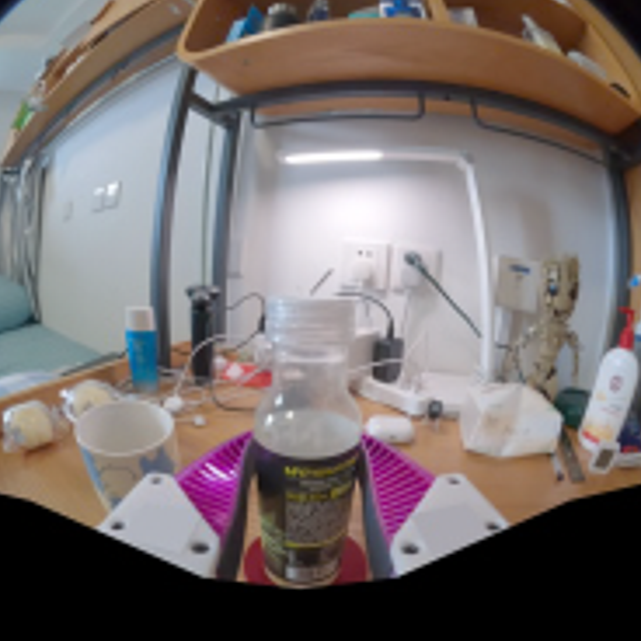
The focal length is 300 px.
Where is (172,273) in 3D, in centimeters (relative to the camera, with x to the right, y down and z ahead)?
(-36.6, -11.6, 68.6)

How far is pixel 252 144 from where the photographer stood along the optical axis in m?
0.575

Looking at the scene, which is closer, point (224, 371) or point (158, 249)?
point (158, 249)

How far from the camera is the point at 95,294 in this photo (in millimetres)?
816

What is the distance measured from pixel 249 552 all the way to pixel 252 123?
58.5 cm

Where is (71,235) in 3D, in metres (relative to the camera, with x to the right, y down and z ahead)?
(-0.959, -0.326, 0.842)

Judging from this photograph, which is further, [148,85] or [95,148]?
[95,148]

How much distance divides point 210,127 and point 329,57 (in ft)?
1.221

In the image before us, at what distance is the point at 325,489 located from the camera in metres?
0.120

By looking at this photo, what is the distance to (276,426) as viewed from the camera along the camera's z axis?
0.117 m

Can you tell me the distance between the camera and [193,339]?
0.440 m

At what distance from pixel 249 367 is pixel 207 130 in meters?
0.568

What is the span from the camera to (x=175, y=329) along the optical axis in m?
0.707

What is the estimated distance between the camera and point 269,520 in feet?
0.428

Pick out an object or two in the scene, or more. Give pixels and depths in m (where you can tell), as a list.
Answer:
- blue can (144,350): 0.370 m
- wooden desk (15,475)
- small bowl (242,371): 0.523 m
- clear plastic water bottle (308,465)
- white cup (123,447)
- wooden shelf (398,57)

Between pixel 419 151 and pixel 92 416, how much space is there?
1.846 ft

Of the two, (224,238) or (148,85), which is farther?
(148,85)

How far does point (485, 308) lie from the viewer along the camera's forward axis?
441mm
